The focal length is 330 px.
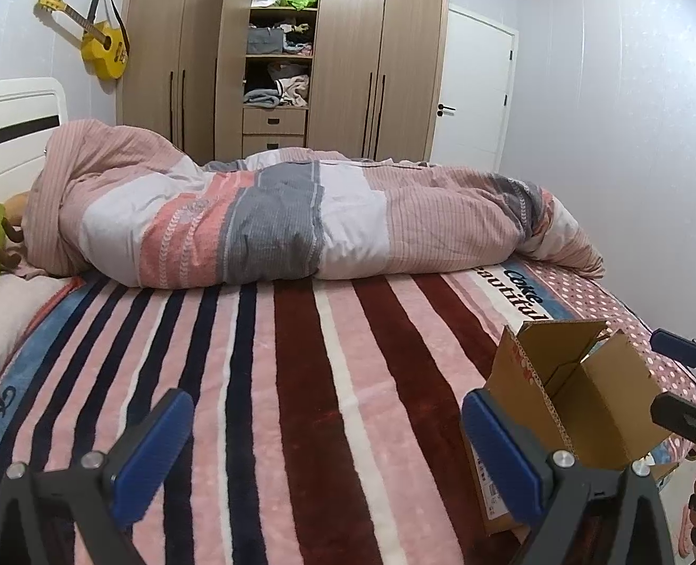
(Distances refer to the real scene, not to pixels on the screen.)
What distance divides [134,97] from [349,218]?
1.937 meters

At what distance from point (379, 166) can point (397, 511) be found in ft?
3.194

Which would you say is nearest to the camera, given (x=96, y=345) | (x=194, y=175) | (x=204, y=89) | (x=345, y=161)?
(x=96, y=345)

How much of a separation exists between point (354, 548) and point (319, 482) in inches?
3.30

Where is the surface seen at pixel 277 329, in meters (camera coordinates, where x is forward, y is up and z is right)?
(0.502, -0.074, -0.112)

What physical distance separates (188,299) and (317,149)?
5.566ft

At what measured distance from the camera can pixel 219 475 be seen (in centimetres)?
27.8

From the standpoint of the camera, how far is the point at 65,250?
49.2 cm

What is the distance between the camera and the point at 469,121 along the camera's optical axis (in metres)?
2.543

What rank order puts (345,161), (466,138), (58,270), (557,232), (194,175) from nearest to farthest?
(58,270)
(557,232)
(194,175)
(345,161)
(466,138)

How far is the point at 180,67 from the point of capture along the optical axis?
1480mm

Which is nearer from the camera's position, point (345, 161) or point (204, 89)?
point (345, 161)

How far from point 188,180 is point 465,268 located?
2.619ft

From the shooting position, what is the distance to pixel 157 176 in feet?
2.286

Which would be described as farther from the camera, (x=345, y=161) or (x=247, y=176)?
(x=345, y=161)

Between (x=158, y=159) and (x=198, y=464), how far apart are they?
86.5 centimetres

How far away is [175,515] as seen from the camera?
0.225 m

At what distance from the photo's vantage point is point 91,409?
300 millimetres

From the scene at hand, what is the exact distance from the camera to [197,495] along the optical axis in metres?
0.252

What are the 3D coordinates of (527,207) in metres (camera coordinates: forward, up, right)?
(0.758, 0.204, 0.482)

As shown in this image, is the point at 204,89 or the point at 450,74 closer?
the point at 204,89

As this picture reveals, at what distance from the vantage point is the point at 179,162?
0.850 meters

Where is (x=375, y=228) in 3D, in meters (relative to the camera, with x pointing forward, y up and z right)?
(0.634, 0.106, 0.056)
